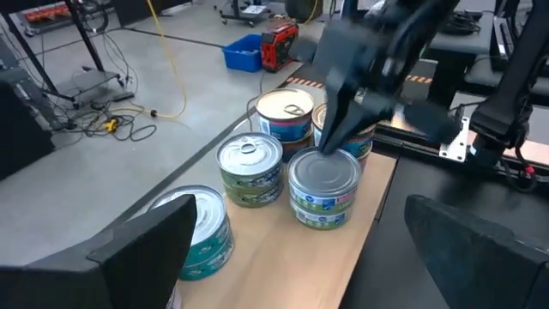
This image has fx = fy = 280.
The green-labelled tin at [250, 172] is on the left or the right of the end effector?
Left.
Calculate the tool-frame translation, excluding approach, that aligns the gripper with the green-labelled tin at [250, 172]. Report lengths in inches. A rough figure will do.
Left: 2 inches; down: 3 inches.
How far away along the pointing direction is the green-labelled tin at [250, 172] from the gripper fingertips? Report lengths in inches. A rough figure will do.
Roughly 8 inches.
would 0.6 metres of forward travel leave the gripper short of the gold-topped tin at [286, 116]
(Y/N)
N.
